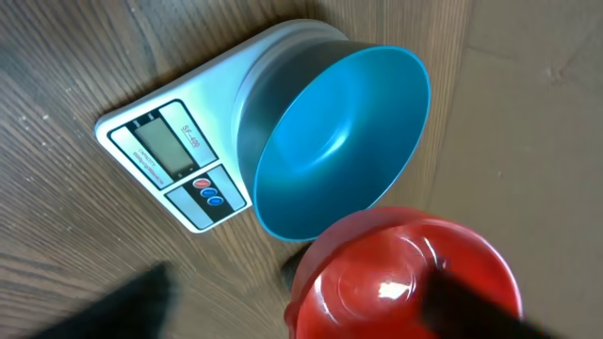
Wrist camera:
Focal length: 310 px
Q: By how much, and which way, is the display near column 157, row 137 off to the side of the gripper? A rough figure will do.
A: Left 11 centimeters
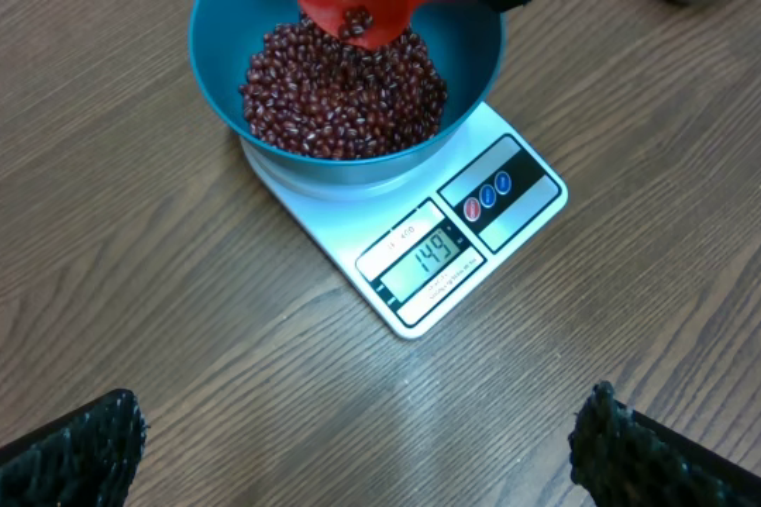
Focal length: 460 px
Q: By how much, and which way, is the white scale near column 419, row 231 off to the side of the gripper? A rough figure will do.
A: Right 3 centimeters
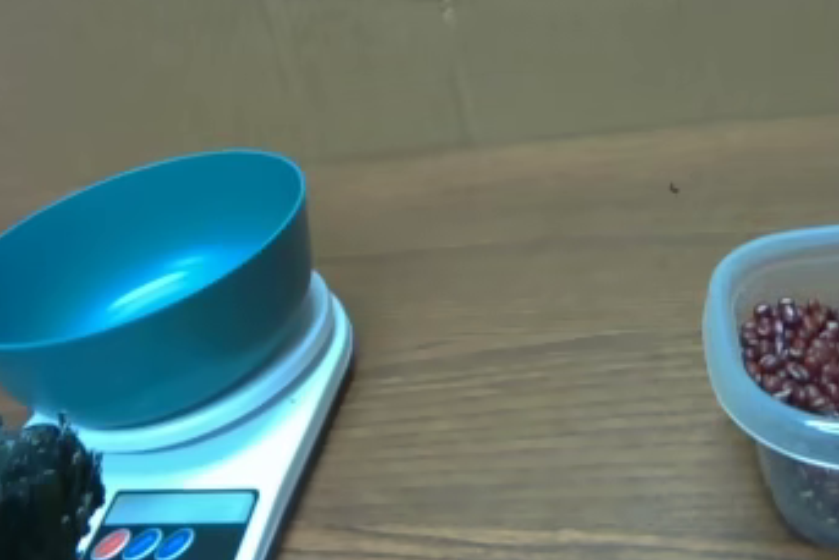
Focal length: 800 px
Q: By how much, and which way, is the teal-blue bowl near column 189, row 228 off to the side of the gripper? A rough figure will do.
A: Left 17 centimeters
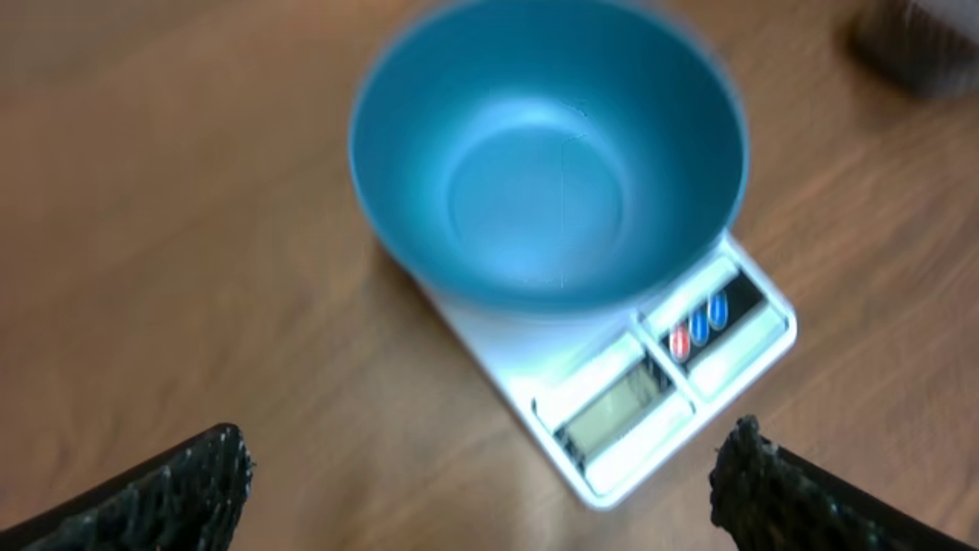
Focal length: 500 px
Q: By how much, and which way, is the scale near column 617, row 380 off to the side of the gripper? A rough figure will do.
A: Right 6 centimeters
